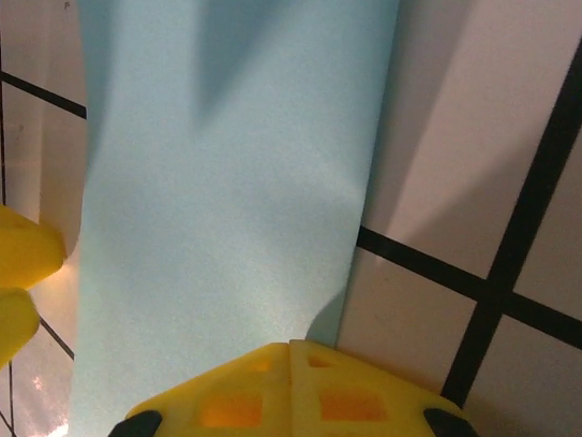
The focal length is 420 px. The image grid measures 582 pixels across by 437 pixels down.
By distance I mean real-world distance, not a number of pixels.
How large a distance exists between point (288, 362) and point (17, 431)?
0.782ft

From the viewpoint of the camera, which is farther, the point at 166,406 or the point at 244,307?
the point at 244,307

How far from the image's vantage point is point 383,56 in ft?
0.234

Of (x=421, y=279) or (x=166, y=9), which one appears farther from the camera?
(x=166, y=9)

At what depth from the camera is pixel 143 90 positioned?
0.373 ft

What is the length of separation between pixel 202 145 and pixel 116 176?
0.042 meters

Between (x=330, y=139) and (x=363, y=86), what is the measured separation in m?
0.011

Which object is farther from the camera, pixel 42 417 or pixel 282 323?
pixel 42 417

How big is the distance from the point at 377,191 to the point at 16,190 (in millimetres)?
172

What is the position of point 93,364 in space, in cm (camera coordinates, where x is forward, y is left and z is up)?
(15.9, 7.5, -5.5)

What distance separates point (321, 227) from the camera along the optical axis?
8.5 cm

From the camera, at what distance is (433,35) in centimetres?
6.6

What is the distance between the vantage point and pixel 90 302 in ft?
0.501

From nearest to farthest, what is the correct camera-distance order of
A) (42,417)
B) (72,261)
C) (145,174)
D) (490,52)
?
(490,52) → (145,174) → (72,261) → (42,417)

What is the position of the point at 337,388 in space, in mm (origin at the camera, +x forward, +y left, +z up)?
(71, -8, -28)

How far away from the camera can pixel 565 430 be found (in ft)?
0.212

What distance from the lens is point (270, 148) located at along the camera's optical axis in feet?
0.295

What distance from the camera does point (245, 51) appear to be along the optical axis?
8.9cm

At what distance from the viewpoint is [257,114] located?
0.090 meters

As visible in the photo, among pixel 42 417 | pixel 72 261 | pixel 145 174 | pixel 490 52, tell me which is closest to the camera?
pixel 490 52

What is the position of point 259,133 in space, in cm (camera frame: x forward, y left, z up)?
(9.1, 0.7, 1.8)

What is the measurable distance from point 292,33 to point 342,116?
0.020 metres
